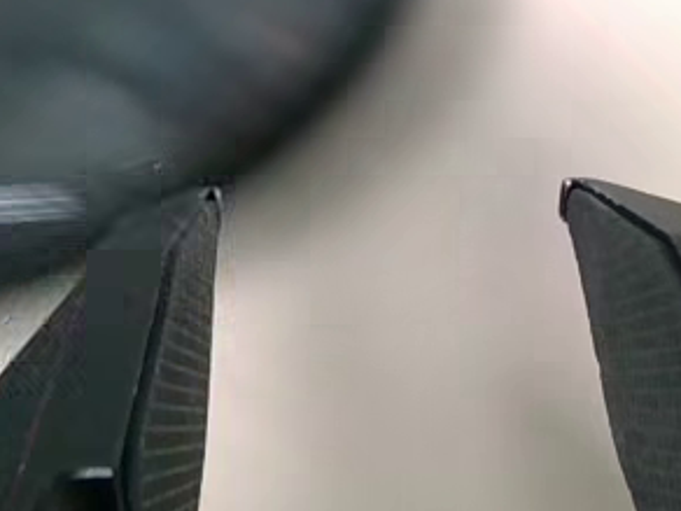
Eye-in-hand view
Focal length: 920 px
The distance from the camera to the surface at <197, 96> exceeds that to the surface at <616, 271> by 8 cm.
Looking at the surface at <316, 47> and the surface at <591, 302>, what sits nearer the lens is the surface at <591, 302>.
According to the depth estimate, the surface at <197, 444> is 8 cm from the camera.
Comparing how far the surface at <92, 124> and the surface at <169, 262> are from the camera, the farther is the surface at <92, 124>.
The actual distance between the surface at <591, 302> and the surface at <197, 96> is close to 10 cm.
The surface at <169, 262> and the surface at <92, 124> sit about 11 cm from each other.
